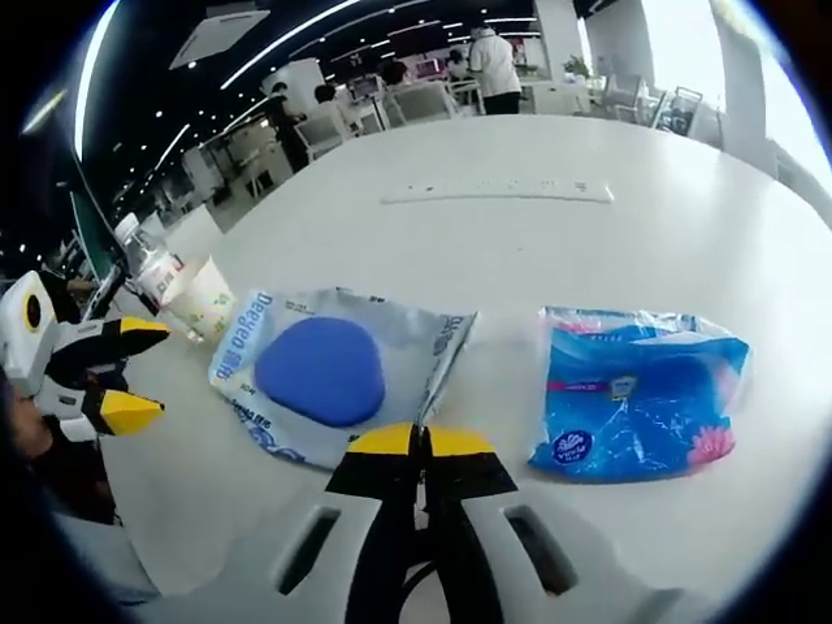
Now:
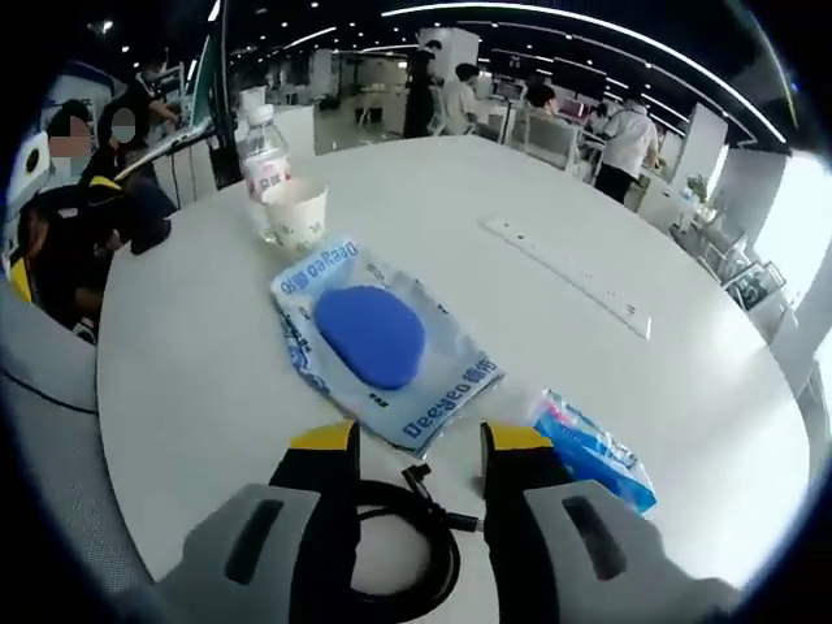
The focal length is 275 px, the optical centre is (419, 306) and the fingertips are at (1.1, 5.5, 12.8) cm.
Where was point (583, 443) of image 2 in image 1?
[626, 339]
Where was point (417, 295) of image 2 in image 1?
[345, 302]
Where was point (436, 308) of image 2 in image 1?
[370, 302]
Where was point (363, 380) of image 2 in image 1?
[334, 425]
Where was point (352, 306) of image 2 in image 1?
[288, 352]
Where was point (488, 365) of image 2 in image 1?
[453, 322]
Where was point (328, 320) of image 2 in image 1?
[272, 382]
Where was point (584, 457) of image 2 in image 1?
[641, 352]
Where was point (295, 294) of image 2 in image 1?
[234, 375]
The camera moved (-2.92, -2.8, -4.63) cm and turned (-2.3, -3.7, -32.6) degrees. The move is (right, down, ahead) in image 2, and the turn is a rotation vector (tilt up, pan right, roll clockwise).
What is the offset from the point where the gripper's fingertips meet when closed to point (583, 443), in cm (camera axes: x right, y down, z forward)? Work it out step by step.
Match in image 1: (626, 339)
Lens distortion: too large to triangulate
Depth ≈ 13.7 cm
Right of the camera ≈ 10.4 cm
Down from the camera ≈ 8.8 cm
From the fingertips = (right, down, depth) - fingertips = (10.4, 8.8, 13.7) - (1.1, 5.5, 12.8) = (9.3, 3.3, 0.9) cm
Between the fingers? no
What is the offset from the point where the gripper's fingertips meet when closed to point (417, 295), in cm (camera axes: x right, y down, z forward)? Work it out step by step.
Match in image 1: (345, 302)
Lens distortion: small
Corrected for the turn = (345, 302) rotated by (2.3, 3.7, 32.6) degrees = (379, 258)
Parallax in x = 379 - 417 = -38 px
Pixels from centre = 379 - 419 = -40 px
Depth = (focal length * move right - pixels from centre * move ahead) / parallax = (275 * (-2.92) - (-40) * (-4.63)) / (-38) = (-803 - 185.2) / (-38) = -988.2 / (-38) = 26.0 cm
Right of the camera = (x - centre x) * depth / focal length = (417 - 419) * 26.0 / 275 = -0.2 cm
Down from the camera = (y - centre y) * depth / focal length = (295 - 306) * 26.0 / 275 = -1.0 cm
From the fingertips = (right, down, depth) - fingertips = (-0.2, -1.0, 26.0) - (1.1, 5.5, 12.8) = (-1.3, -6.5, 13.2) cm
Between the fingers? no
